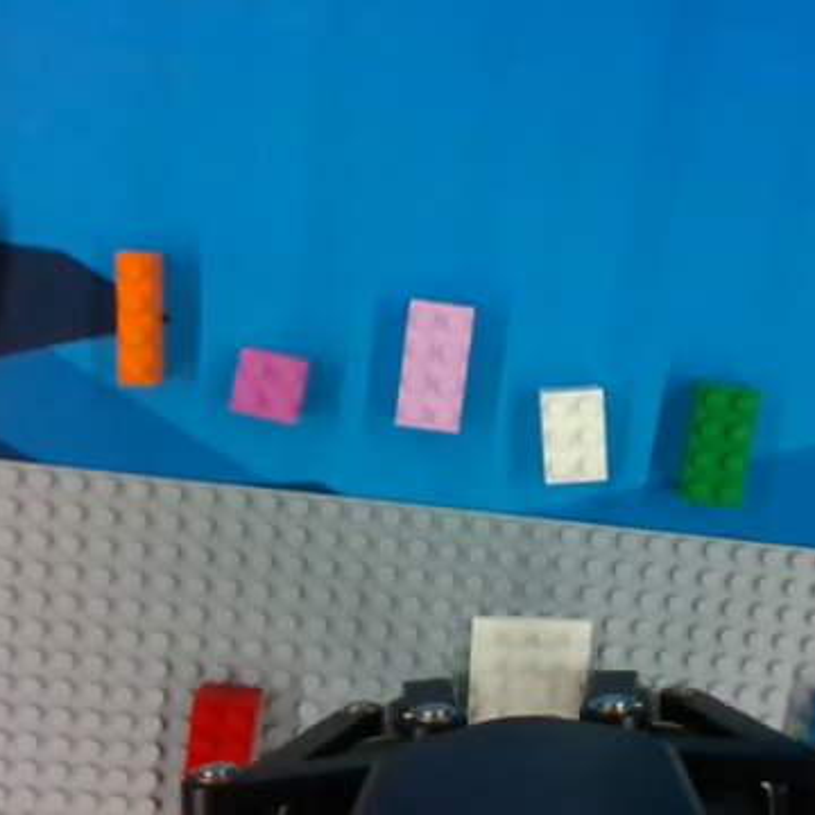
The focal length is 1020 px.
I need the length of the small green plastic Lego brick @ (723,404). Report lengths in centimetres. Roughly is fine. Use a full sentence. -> The real-world length of the small green plastic Lego brick @ (723,404) comes to approximately 3 cm.
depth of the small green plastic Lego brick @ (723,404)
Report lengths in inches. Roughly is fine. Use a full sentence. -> The small green plastic Lego brick @ (723,404) lies at roughly 10 in from the camera.
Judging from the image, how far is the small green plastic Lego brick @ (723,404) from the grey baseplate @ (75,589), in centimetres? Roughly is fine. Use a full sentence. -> Between the small green plastic Lego brick @ (723,404) and the grey baseplate @ (75,589), the distance is 17 cm.
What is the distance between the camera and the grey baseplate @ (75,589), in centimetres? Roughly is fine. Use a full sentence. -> The camera is separated from the grey baseplate @ (75,589) by 27 cm.
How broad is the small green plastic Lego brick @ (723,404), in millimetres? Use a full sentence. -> A gripper closing on the small green plastic Lego brick @ (723,404) needs an opening of about 17 mm.
